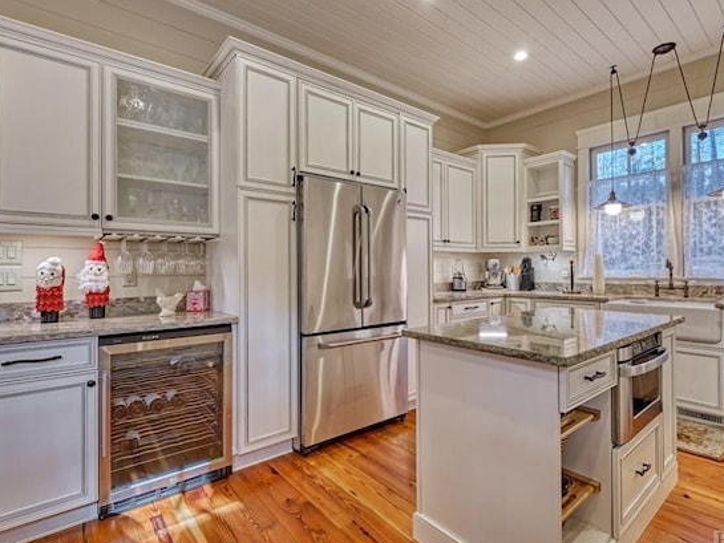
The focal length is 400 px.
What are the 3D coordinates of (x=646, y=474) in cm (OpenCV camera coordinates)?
(135, 96, 186)

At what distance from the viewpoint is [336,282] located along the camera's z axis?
111 inches

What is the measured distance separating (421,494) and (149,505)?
1.45 metres

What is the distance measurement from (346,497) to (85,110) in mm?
2544

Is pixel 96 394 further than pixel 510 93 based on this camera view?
No

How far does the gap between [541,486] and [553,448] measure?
151 mm

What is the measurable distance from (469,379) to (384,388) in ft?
5.22

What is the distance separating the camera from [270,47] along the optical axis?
334 cm

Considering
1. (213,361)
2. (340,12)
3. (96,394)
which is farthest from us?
(340,12)

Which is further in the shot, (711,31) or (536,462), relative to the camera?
(711,31)

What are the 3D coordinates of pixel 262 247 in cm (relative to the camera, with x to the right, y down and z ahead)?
(-63, -15, 258)

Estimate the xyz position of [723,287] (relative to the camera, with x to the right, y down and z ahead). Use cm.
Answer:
(313, 14, 338)

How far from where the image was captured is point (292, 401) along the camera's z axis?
2.70 m

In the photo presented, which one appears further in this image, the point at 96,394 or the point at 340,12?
the point at 340,12

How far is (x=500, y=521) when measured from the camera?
1.48 metres

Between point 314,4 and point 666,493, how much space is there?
3.76 m

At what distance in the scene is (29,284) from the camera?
7.77ft

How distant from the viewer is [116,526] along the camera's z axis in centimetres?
199

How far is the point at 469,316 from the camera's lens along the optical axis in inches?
157

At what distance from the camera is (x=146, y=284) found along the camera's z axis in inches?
107

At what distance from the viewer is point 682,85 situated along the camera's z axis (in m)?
3.65

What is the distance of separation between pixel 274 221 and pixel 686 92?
3919 millimetres

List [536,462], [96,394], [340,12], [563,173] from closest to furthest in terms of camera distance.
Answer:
[536,462], [96,394], [340,12], [563,173]
